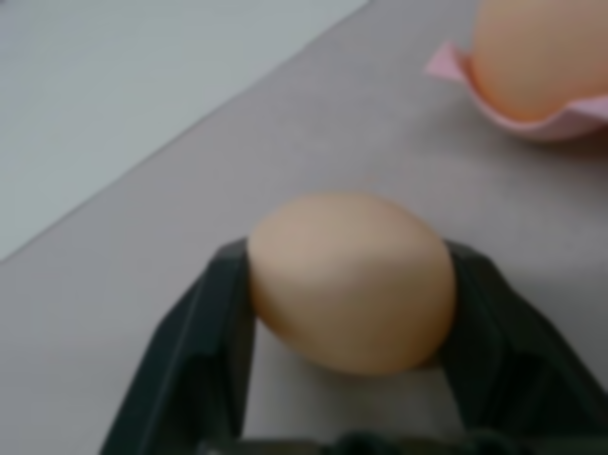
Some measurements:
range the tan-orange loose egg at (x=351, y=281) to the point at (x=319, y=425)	1.3 in
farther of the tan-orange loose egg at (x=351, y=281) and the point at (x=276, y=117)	The point at (x=276, y=117)
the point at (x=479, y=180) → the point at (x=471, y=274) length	1.5 in
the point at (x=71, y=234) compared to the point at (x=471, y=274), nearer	The point at (x=471, y=274)
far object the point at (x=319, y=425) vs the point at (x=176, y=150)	The point at (x=176, y=150)
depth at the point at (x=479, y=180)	4.1 in
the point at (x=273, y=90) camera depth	6.1 in
